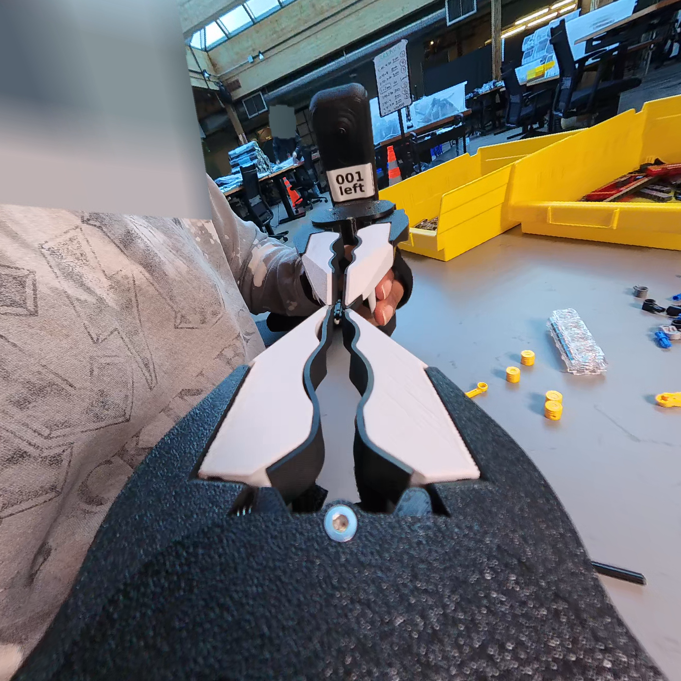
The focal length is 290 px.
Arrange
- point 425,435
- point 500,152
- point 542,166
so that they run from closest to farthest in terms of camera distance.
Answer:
point 425,435 → point 542,166 → point 500,152

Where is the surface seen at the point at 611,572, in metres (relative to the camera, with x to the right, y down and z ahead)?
(0.127, 0.109, 0.134)

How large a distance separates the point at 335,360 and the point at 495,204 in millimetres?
353

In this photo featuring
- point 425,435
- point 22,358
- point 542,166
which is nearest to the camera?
point 425,435

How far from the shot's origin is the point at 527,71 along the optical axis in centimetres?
378.9

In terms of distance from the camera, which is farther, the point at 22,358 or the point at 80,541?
the point at 80,541

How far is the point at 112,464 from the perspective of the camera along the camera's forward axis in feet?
0.631

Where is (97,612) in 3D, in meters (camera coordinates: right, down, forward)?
(-0.038, 0.042, 0.045)

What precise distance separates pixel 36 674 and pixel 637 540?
0.222 m

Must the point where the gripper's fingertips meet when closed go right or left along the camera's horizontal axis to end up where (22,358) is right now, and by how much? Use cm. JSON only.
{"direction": "left", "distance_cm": 16.9}

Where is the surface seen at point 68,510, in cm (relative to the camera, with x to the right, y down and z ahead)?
(-16.7, 10.4, 17.5)

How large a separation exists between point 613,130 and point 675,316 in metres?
0.402

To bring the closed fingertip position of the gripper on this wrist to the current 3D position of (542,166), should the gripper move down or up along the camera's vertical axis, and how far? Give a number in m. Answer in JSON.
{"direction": "up", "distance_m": 0.244}

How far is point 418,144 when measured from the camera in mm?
2303

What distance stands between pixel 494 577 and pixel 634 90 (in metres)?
6.367

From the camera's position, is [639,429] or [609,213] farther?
[609,213]

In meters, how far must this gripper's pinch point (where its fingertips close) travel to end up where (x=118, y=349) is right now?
0.158

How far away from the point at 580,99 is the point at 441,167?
9.791 feet

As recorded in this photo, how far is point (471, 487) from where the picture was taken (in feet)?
0.203

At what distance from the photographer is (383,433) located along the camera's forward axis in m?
0.073

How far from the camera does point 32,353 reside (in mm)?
156

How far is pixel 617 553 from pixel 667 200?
48.4cm

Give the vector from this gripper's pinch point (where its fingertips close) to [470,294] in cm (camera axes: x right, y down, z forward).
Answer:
(16.5, -4.3, 21.0)

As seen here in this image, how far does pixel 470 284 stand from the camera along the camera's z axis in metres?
0.381

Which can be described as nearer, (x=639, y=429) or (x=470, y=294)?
(x=639, y=429)

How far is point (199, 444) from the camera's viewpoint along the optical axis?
2.76 inches

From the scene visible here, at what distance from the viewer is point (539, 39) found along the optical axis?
12.308ft
